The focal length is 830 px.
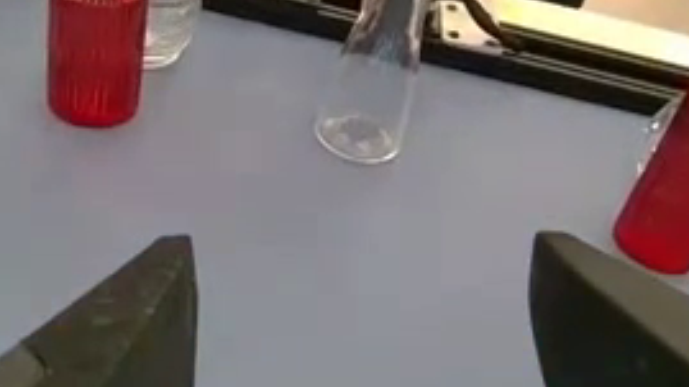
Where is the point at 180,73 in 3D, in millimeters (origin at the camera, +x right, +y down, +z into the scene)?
(-117, -86, 579)

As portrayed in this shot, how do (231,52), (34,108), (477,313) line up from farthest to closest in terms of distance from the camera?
(231,52) → (34,108) → (477,313)

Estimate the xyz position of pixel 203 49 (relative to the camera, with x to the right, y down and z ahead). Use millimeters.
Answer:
(-106, -107, 609)

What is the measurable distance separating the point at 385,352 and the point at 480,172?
7.33 inches

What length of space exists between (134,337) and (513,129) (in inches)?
22.32

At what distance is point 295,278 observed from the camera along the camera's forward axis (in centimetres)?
44.5

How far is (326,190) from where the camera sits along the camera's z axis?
1.674ft

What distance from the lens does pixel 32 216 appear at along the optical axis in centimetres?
43.2

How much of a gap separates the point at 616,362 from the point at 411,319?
1.178 ft

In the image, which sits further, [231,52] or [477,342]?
[231,52]

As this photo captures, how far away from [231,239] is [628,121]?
14.29 inches

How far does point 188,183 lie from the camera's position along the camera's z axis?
48.6cm

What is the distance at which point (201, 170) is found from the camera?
497 mm

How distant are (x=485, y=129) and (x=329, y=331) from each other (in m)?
0.249

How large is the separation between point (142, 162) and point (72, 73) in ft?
0.223

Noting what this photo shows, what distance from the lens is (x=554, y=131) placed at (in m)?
0.632

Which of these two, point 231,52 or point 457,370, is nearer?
point 457,370

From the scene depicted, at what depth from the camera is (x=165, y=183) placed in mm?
481

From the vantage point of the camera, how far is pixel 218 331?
1.320ft

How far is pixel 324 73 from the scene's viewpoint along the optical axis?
626mm

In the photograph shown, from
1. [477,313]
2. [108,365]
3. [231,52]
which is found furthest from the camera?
[231,52]

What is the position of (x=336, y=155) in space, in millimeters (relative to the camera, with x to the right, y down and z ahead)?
(-6, -26, 543)
